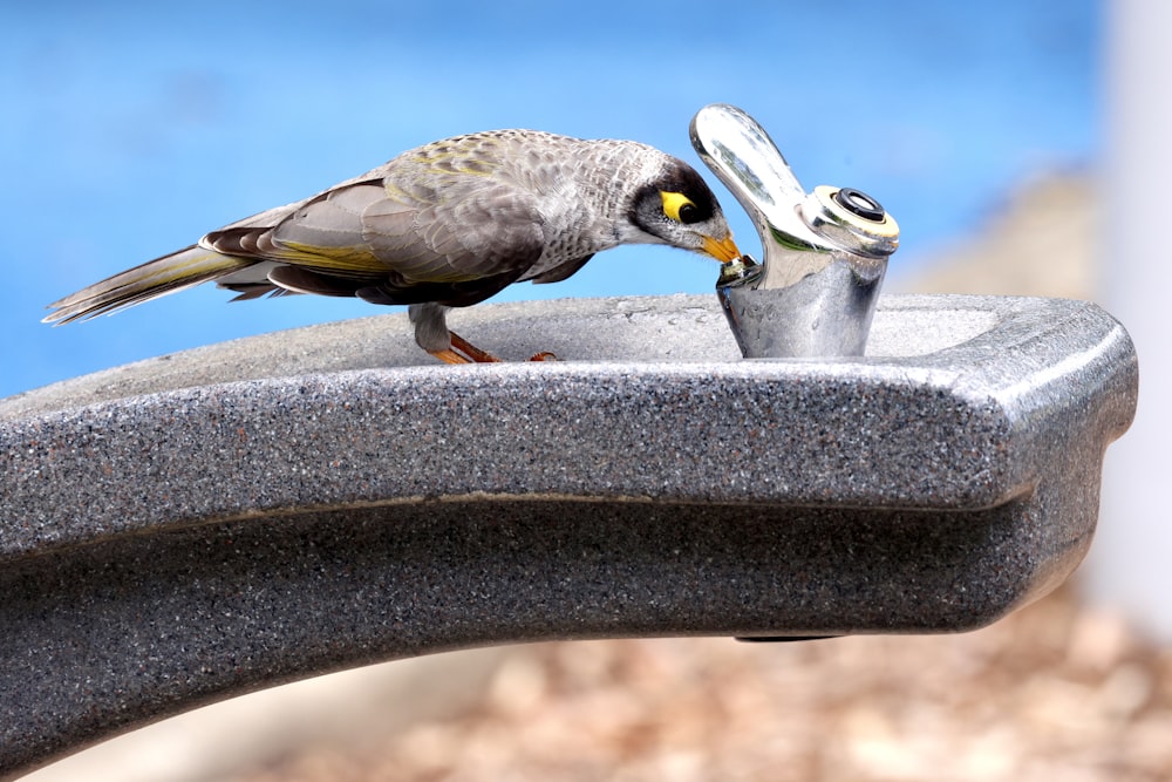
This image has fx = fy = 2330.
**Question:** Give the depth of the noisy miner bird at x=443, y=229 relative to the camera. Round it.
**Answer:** 0.82 m.

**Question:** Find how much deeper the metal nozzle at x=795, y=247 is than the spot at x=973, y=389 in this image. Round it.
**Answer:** 0.11 m.

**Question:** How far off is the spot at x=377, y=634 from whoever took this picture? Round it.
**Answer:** 0.76 m.

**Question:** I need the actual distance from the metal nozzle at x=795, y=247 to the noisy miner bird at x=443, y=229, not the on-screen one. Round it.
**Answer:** 0.13 m.

